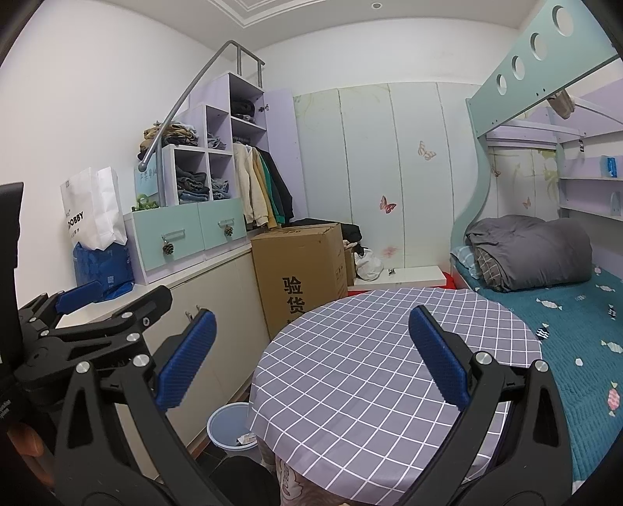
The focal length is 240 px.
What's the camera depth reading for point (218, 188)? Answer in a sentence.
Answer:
Seen from the camera, point (218, 188) lies at a depth of 133 centimeters.
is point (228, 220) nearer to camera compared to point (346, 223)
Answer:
yep
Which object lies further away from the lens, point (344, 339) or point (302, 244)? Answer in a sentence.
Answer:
Given point (344, 339) and point (302, 244), the farther one from the lens is point (302, 244).
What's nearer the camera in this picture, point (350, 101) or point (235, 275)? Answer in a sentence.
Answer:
Comparing point (350, 101) with point (235, 275), the nearer to the camera is point (235, 275).
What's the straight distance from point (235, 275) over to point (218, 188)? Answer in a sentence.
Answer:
The distance of point (235, 275) from point (218, 188) is about 54 centimeters.
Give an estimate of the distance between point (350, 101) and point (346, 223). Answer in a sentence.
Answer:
As the crow flies, point (350, 101) to point (346, 223) is 98 centimeters.
